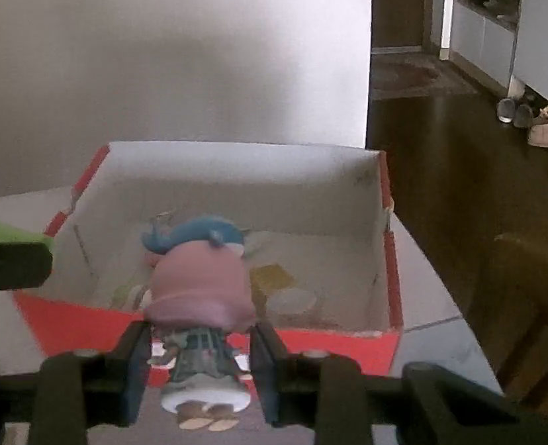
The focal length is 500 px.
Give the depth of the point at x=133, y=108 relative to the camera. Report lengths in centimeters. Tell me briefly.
Measured from the camera, the point at x=133, y=108 is 118.6cm away.

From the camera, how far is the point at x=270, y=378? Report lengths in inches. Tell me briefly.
The point at x=270, y=378 sits 4.6in from the camera.

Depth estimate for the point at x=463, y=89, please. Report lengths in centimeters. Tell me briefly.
Looking through the camera, the point at x=463, y=89 is about 249.2cm away.

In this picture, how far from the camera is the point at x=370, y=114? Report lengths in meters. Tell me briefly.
Looking through the camera, the point at x=370, y=114 is about 2.281m away.

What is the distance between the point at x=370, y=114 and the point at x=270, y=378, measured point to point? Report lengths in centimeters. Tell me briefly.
The real-world distance between the point at x=370, y=114 and the point at x=270, y=378 is approximately 227.9cm.

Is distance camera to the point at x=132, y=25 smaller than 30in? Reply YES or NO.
NO

